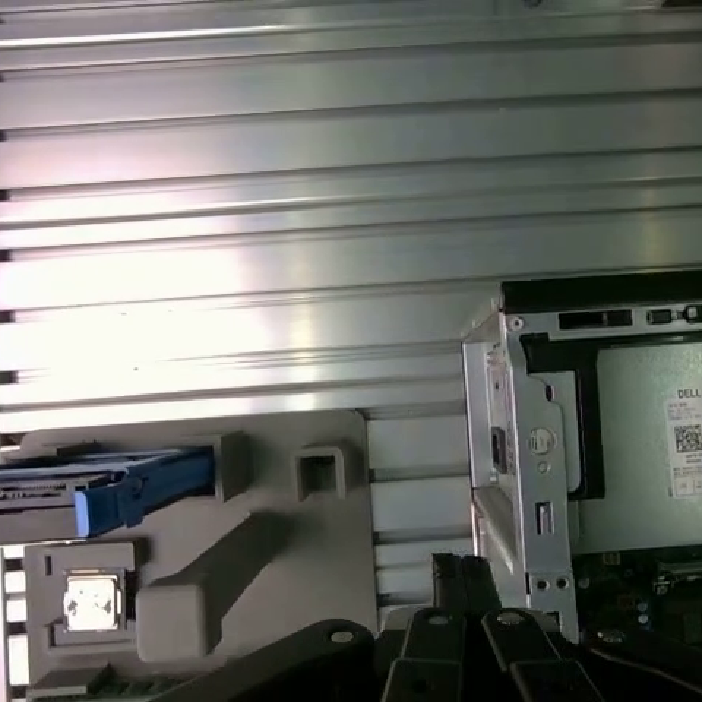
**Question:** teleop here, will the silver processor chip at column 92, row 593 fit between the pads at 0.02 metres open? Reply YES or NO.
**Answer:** NO.

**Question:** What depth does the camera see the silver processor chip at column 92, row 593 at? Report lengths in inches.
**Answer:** 13.6 inches.

